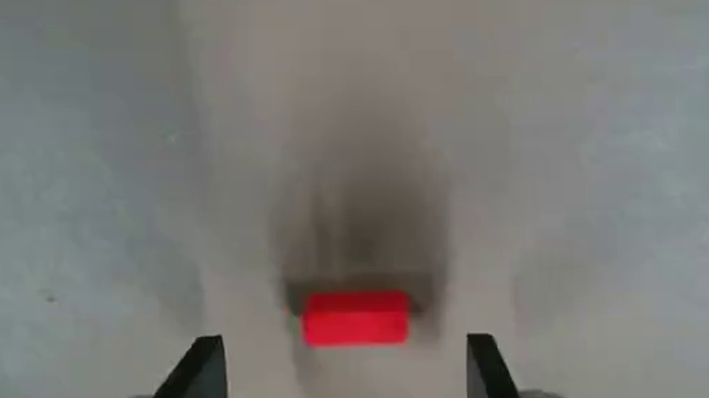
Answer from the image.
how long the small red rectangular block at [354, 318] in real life 3.2 centimeters
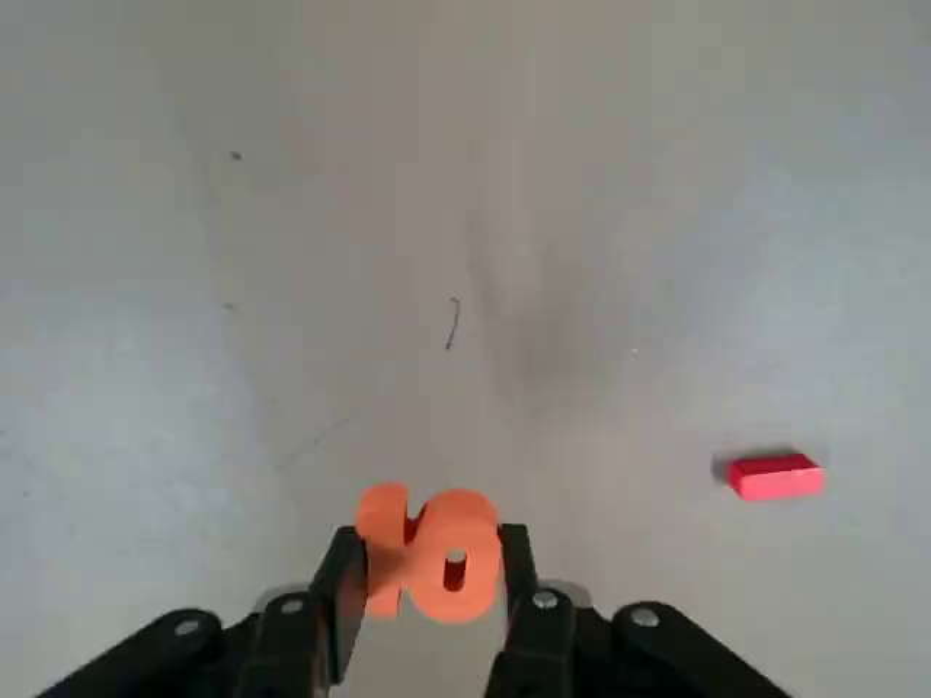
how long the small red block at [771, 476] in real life 3.5 centimeters
